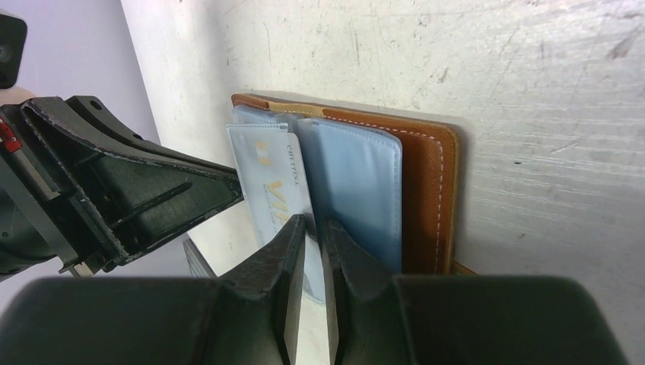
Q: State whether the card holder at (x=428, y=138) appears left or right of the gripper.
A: Should be right.
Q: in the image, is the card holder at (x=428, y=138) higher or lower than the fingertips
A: The card holder at (x=428, y=138) is higher in the image.
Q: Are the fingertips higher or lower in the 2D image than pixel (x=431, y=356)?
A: The fingertips are higher in the 2D image.
